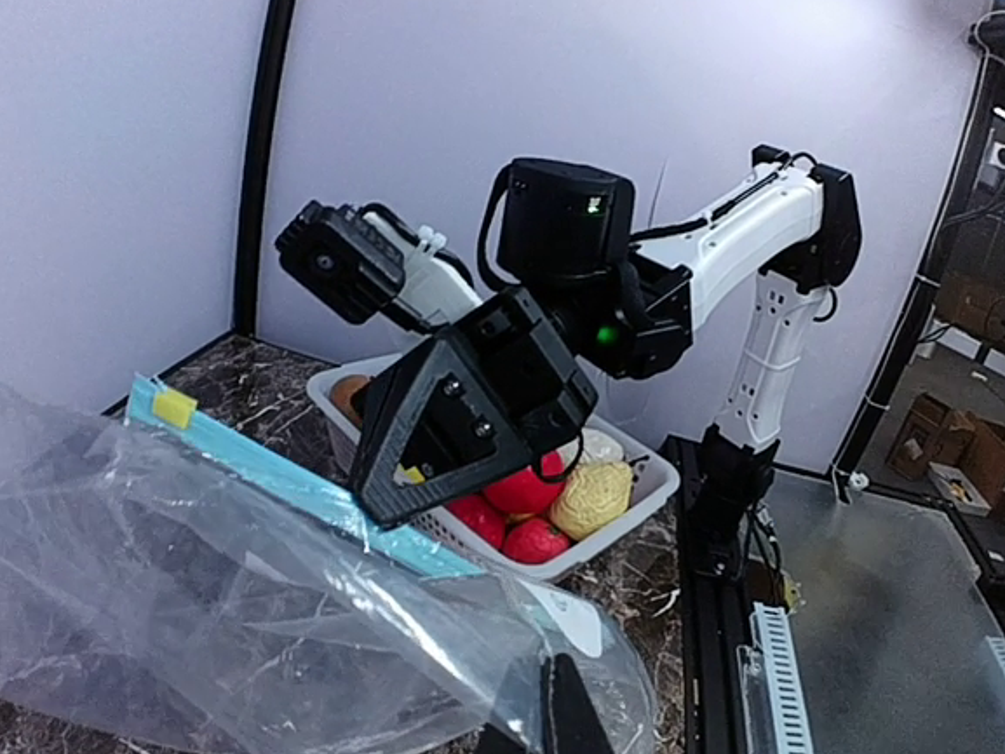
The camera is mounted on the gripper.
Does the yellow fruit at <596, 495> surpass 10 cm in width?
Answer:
No.
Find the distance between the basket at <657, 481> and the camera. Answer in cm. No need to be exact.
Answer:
Roughly 62 cm.
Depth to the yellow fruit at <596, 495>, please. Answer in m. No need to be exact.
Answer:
Roughly 0.53 m.
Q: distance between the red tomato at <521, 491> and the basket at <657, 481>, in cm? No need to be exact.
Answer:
Roughly 18 cm.
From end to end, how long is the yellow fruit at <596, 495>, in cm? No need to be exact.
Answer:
Roughly 8 cm.
